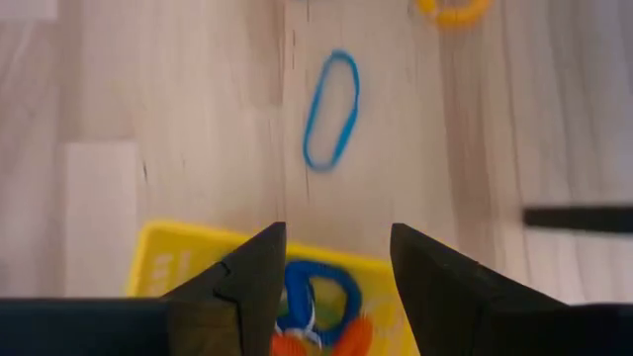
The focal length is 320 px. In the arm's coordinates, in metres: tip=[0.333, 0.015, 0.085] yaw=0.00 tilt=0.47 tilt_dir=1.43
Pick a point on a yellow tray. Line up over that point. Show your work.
Yellow tray: at (179, 267)
Where the gripper would land: (320, 224)
Offset right in the picture ≈ -0.080 m
Offset up in the picture ≈ -0.023 m
Picture right, in the arm's axes = (cos(yaw), sin(yaw)) = (cos(0.00), sin(0.00)) = (1.000, 0.000)
Picture up, in the arm's axes = (-sin(yaw), cos(yaw)) = (0.000, 1.000)
Move = offset right · picture right + offset up · picture up = -0.080 · (1.000, 0.000) + (-0.023) · (0.000, 1.000) = (-0.080, -0.023) m
Goal = tip + move = (0.333, 0.015) + (-0.080, -0.023) = (0.253, -0.008) m
Distance to move = √((-0.080)² + (-0.023)²) = 0.083 m
Lined up before the move (within 0.02 m)? 0.083 ≥ 0.02, so no
